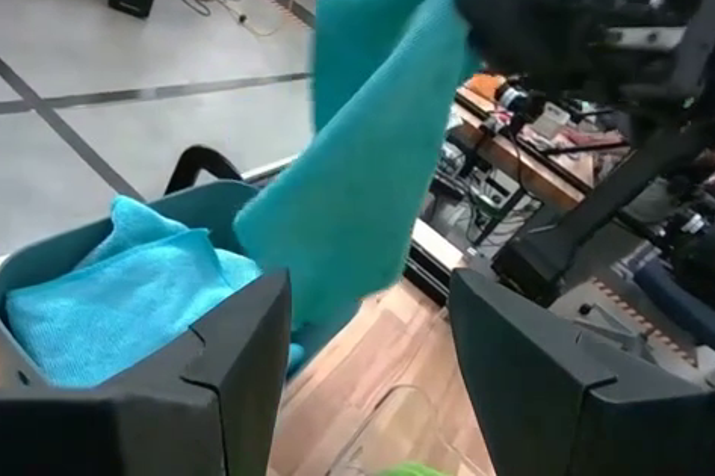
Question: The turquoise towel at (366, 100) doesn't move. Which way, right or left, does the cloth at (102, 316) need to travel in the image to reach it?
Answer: Right

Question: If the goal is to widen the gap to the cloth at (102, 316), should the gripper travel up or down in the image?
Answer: Up

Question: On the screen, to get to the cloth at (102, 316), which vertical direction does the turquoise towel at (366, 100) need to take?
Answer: Down

